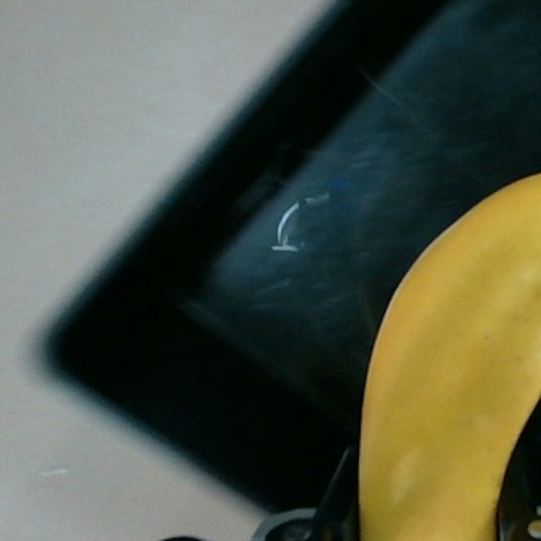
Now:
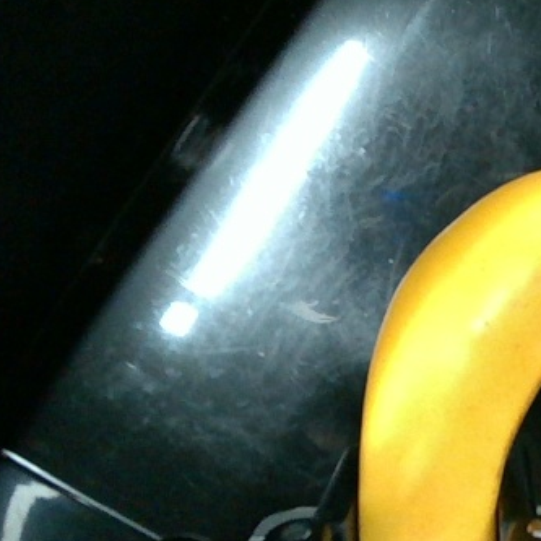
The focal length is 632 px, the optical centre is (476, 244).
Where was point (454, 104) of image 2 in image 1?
[499, 108]
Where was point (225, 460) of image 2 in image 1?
[333, 325]
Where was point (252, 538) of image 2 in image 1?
on the gripper
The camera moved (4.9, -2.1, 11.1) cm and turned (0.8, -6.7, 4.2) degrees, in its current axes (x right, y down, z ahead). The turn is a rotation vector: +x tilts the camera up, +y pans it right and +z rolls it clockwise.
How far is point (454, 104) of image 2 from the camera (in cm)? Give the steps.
In image 1: (499, 108)
Lens distortion: small
With the camera's turn undone = (499, 108) rotated by (-0.8, 6.7, -4.2) degrees = (564, 112)
Parallax in x = 564 - 454 = 110 px
Pixels from centre = 564 - 476 = 88 px
Depth = (focal length * move right - pixels from centre * move ahead) / parallax = (632 * 4.9 - 88 * 11.1) / 110 = (3096.8 - 976.8) / 110 = 2120 / 110 = 19.3 cm
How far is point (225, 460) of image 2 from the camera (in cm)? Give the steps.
In image 1: (333, 325)
Lens distortion: small
With the camera's turn undone = (333, 325) rotated by (-0.8, 6.7, -4.2) degrees = (415, 340)
Parallax in x = 415 - 225 = 190 px
Pixels from centre = 415 - 476 = -61 px
Depth = (focal length * move right - pixels from centre * move ahead) / parallax = (632 * 4.9 - (-61) * 11.1) / 190 = (3096.8 - (-677.1)) / 190 = 3773.9 / 190 = 19.9 cm
